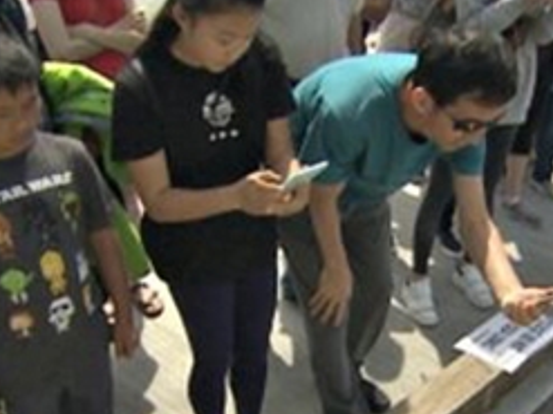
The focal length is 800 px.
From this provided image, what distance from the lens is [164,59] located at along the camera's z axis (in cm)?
217

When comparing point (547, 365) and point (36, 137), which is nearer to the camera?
point (36, 137)

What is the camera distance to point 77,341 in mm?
2176

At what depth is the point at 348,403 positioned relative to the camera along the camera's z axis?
284 centimetres

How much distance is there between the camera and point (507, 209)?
469 cm

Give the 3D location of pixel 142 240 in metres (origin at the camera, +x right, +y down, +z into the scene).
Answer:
(-0.41, 0.11, 2.48)

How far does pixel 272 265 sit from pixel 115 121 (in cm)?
69

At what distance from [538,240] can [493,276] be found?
2.13 meters

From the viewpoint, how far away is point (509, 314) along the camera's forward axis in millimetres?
2519

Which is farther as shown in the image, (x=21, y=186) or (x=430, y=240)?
(x=430, y=240)

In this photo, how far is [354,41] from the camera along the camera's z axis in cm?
385

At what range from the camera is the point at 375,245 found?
9.18ft

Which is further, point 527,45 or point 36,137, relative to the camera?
point 527,45

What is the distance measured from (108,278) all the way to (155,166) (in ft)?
1.19

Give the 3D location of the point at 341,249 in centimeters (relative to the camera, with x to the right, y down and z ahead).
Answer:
(20, 13, 245)

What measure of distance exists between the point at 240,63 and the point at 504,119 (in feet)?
6.58

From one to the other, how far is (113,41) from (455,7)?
162 centimetres

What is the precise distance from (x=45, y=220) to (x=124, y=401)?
137 cm

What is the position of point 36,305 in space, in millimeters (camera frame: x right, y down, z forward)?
(-618, 258, 2068)

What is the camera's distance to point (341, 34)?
133 inches

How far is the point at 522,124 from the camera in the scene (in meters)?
4.34
